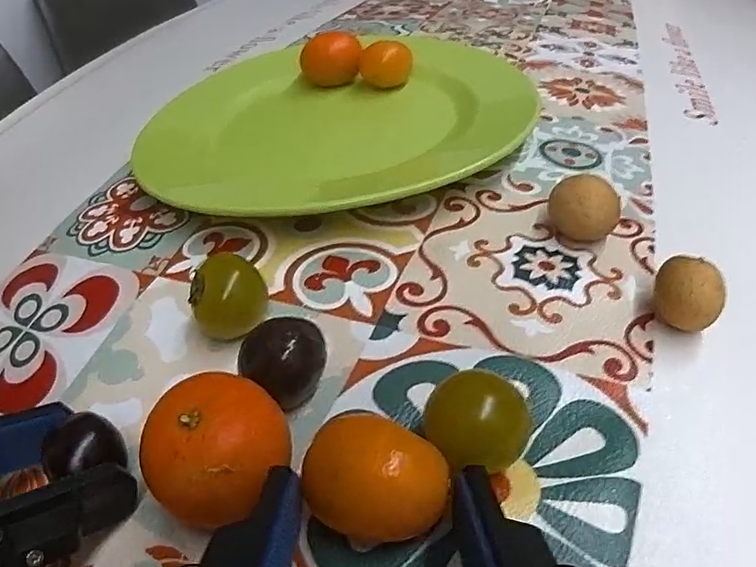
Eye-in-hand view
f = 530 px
the small orange depth value: 11.1 cm
the small orange aperture needed: 3.5 cm
